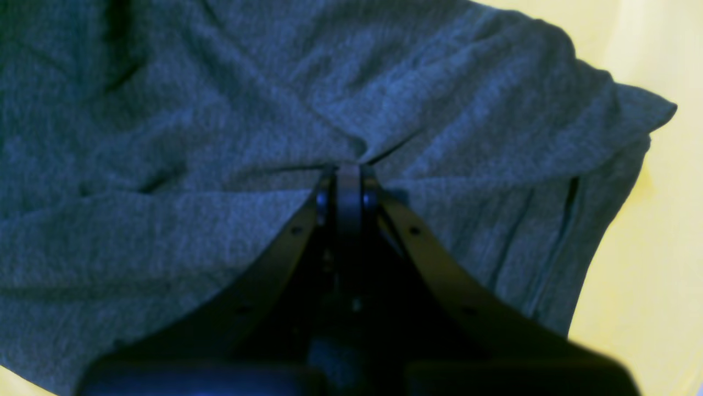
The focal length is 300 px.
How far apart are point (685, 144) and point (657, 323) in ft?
0.333

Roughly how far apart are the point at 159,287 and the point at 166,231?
0.077ft

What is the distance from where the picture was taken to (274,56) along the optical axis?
0.425 ft

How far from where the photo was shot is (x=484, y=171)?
0.424 feet

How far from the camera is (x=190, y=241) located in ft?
0.400

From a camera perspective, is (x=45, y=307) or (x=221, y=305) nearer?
(x=221, y=305)

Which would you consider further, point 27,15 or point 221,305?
point 27,15

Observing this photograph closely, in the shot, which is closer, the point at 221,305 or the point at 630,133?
the point at 221,305

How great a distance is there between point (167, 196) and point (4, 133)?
0.244 ft

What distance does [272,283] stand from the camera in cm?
6.4

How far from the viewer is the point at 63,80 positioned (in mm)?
126

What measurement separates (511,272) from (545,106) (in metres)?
0.075

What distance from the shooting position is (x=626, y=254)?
16.1 cm

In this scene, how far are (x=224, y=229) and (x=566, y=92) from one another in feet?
0.526

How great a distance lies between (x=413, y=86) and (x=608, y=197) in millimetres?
106

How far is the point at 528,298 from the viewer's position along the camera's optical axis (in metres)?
0.135

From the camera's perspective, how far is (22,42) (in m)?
0.123

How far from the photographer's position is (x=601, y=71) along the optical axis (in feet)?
0.464

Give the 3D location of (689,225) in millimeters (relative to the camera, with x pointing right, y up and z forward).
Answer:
(190, -15, 166)

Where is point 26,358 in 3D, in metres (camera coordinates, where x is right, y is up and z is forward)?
(-0.128, -0.063, 0.115)

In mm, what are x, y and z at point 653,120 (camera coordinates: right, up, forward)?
(141, 36, 138)
